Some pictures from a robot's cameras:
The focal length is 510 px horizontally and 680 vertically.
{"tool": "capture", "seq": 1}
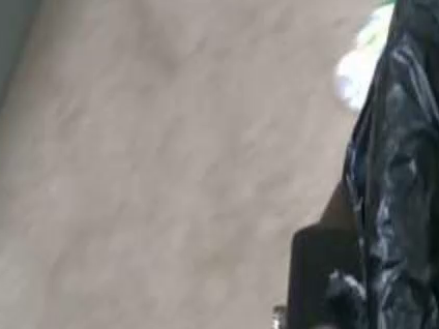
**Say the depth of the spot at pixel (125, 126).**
approx. 0.61 meters

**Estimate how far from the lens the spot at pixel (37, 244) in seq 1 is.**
approx. 0.57 meters

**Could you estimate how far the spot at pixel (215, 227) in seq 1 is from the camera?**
approx. 0.50 meters

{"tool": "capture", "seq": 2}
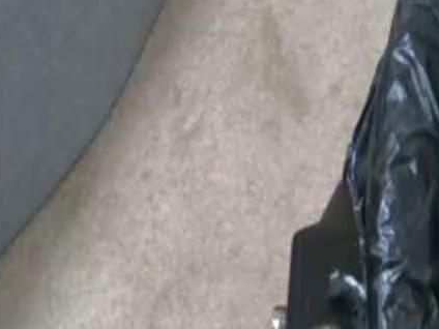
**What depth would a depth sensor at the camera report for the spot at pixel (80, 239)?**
approx. 0.56 meters

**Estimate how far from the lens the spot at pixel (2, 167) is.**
approx. 0.54 meters

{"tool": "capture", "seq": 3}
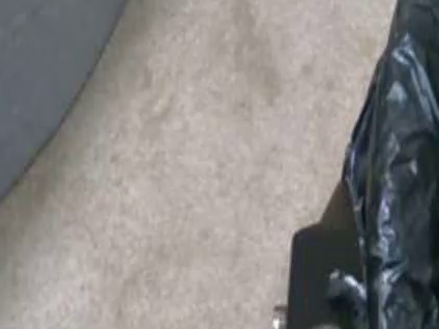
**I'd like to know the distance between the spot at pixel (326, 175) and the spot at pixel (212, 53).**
approx. 0.20 meters

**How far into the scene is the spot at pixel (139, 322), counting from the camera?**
approx. 0.46 meters

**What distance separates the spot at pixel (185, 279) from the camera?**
approx. 0.47 meters

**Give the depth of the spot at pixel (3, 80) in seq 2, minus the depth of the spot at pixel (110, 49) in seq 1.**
-0.17 meters

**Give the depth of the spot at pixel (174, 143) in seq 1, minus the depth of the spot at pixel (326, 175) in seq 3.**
0.10 meters

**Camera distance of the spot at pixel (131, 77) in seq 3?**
approx. 0.62 meters

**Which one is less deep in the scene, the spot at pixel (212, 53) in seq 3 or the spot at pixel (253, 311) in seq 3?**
the spot at pixel (253, 311) in seq 3

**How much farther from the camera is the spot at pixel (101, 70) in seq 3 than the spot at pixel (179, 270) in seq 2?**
0.15 meters

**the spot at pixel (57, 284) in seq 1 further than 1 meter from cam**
nope

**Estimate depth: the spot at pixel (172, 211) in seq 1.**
approx. 0.53 meters

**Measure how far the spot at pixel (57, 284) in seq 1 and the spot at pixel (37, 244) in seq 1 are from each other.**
approx. 0.05 meters

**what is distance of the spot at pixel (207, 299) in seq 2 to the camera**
approx. 0.47 meters

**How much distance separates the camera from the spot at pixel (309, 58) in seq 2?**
approx. 0.59 meters

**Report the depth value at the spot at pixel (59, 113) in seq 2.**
approx. 0.58 meters

